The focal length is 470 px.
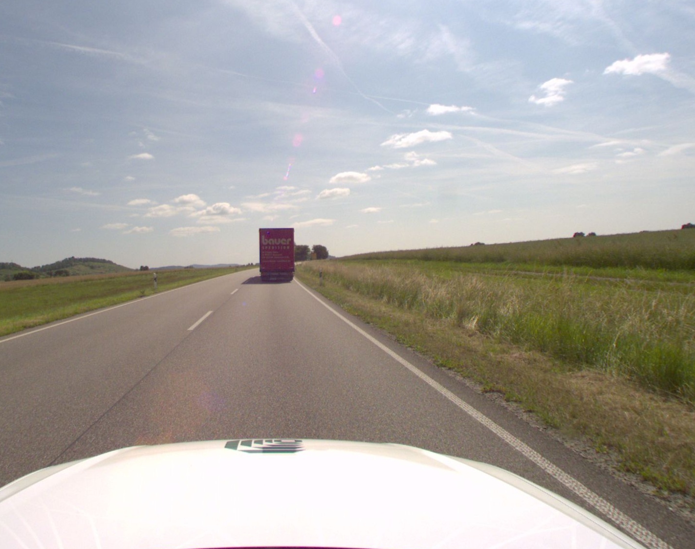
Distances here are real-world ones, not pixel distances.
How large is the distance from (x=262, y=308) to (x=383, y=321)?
4.58m

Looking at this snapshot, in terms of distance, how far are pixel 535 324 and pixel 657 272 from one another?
451 inches

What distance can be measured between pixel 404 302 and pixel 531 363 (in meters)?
8.45

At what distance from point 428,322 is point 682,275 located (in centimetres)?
930

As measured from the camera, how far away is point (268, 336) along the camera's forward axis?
961cm

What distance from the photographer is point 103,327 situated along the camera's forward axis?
10721mm

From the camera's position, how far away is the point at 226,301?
1750 centimetres

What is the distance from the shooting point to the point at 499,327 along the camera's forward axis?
975 centimetres

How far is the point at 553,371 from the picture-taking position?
6.80 metres

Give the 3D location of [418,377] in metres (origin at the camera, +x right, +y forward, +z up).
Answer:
(0.86, 6.51, -1.32)

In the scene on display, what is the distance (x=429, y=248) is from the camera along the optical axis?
45.8 m

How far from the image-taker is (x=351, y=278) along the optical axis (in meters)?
26.2

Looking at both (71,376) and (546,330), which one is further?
(546,330)

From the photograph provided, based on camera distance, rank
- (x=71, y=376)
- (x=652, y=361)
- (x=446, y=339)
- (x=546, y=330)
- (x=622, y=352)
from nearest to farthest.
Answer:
(x=71, y=376) → (x=652, y=361) → (x=622, y=352) → (x=546, y=330) → (x=446, y=339)

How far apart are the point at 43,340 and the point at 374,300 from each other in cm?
1177

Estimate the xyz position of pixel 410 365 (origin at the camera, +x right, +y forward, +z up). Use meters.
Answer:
(0.84, 7.19, -1.30)

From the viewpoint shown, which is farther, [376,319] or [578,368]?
[376,319]

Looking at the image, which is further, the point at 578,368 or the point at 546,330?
the point at 546,330

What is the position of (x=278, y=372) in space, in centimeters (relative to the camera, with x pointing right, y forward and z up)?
(-100, 656, -134)

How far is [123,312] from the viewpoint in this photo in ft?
46.5

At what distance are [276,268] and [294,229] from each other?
9.99 ft

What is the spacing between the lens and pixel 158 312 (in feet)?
46.4

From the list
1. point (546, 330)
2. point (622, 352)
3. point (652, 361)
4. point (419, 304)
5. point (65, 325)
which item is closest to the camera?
point (652, 361)
